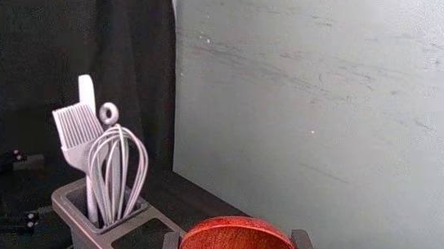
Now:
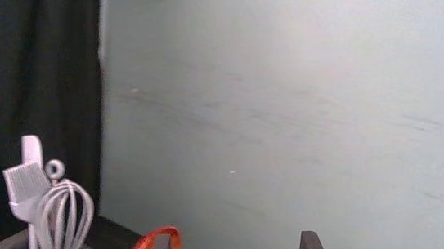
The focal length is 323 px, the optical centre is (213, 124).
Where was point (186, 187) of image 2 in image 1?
[261, 146]
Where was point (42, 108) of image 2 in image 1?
[118, 60]
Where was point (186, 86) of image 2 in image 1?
[264, 35]
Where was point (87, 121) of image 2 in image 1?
[160, 74]
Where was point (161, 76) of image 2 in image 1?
[236, 24]
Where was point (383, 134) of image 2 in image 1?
out of view
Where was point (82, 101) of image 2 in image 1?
[155, 54]
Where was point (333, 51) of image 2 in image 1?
out of view
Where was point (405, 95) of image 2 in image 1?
out of view
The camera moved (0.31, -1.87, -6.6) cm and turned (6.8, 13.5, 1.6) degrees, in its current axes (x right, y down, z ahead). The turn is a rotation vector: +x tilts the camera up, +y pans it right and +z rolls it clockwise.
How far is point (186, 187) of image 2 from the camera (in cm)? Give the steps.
In image 1: (261, 146)
Lens distortion: small
Without the rotation = (261, 146) rotated by (-6.8, -13.5, -1.6) degrees = (186, 185)
Disparity in y = 185 - 187 = -2 px, too small to triangulate
Depth by eye ≈ 89.3 cm
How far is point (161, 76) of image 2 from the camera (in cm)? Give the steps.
In image 1: (236, 24)
Lens distortion: small
Without the rotation = (236, 24) rotated by (-6.8, -13.5, -1.6) degrees = (157, 64)
Disparity in y = 64 - 76 = -12 px
Pixels from centre = 64 - 124 = -60 px
Depth = (focal length · move down - pixels from centre · move ahead) / disparity = (323 · (-1.87) - (-60) · (-6.6)) / (-12) = (-604.01 - 396) / (-12) = -1000.01 / (-12) = 83.3 cm
